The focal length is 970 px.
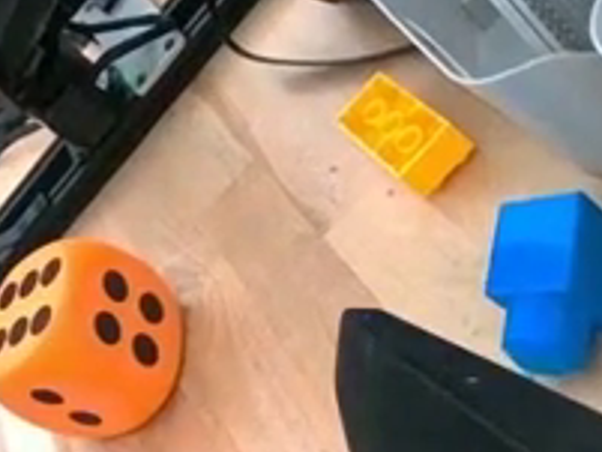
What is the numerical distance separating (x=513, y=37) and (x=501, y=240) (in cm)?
11.7

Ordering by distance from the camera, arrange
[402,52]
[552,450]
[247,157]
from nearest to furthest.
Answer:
[552,450]
[402,52]
[247,157]

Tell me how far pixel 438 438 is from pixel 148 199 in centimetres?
54.1

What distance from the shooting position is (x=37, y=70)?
61.0 cm

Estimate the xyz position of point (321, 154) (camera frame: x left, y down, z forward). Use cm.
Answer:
(-0.8, -3.8, 52.0)

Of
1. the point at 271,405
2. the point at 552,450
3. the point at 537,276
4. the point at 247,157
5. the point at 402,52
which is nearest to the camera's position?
the point at 552,450

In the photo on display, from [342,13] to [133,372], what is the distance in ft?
0.783

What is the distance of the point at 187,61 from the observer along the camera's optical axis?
0.643 m

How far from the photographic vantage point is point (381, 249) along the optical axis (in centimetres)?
45.6

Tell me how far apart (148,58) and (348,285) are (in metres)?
0.272

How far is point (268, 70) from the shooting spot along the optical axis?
0.594 m

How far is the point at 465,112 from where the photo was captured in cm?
46.6

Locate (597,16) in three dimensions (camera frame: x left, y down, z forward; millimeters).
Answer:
(-88, -65, 325)

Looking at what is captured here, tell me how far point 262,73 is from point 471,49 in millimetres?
181

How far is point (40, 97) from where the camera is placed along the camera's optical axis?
61.9cm

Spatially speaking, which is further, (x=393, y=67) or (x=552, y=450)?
(x=393, y=67)

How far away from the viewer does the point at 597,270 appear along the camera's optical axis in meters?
0.360

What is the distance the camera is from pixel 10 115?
24.60 inches

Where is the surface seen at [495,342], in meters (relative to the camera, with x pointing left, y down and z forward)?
(-0.069, 0.043, 0.393)

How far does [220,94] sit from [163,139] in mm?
51

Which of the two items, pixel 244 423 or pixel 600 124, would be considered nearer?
pixel 600 124

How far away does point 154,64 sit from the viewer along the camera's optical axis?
652mm

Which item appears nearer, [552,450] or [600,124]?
[552,450]
